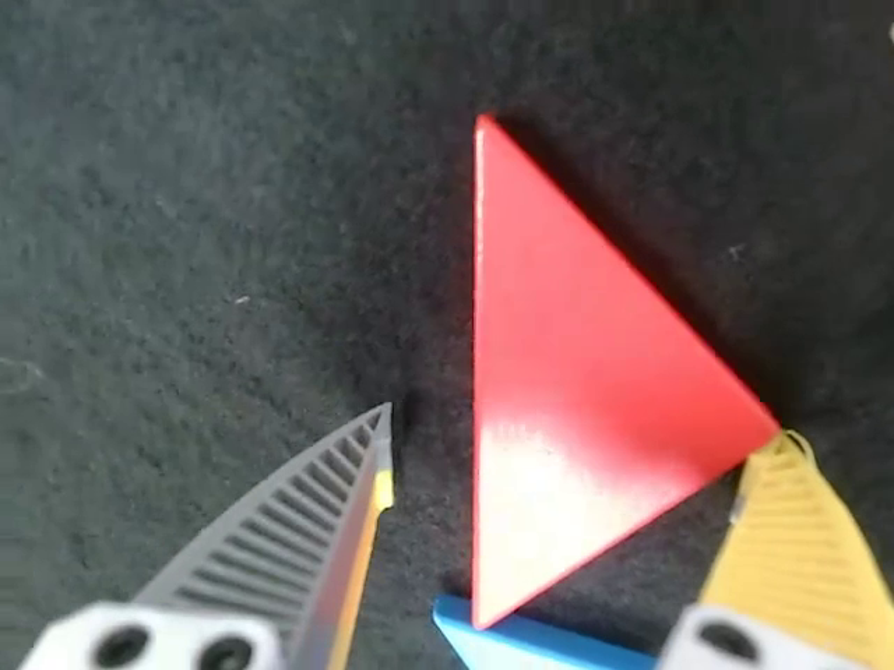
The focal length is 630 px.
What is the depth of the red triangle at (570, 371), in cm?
9.4
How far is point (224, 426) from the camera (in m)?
0.118
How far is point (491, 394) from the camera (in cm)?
10.3
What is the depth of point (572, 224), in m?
0.091
